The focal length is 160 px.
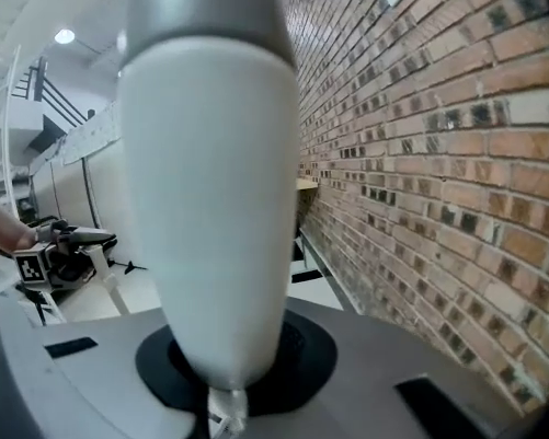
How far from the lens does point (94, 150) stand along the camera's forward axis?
966 mm

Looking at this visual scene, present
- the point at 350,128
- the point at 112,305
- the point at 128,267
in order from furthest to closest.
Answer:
the point at 128,267, the point at 112,305, the point at 350,128

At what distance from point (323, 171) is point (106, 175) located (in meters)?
1.96

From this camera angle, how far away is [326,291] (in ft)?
3.72

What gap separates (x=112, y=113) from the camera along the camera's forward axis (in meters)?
0.87

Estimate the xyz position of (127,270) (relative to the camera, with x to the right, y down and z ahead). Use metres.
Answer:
(-1.524, 0.590, 1.310)

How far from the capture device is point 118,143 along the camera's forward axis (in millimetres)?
974

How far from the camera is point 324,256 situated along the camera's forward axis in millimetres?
1302

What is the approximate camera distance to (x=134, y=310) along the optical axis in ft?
2.87

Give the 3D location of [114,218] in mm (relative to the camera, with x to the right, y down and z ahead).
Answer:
(-1620, 17, 1222)

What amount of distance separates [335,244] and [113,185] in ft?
6.51

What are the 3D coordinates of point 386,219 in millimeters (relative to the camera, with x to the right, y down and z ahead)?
(431, 5, 600)

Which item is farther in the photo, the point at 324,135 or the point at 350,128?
the point at 324,135

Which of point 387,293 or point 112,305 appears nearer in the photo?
point 387,293

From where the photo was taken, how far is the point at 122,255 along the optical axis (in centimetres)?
136.9

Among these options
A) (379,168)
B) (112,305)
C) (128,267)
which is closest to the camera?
(379,168)

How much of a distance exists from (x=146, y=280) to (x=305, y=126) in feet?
6.55

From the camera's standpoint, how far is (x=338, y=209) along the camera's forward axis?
3.294ft

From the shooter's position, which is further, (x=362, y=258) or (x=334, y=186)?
(x=334, y=186)

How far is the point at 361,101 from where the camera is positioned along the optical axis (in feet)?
1.88

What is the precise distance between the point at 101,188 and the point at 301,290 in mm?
2123

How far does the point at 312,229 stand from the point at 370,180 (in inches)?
36.02

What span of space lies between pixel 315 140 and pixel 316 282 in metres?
1.05
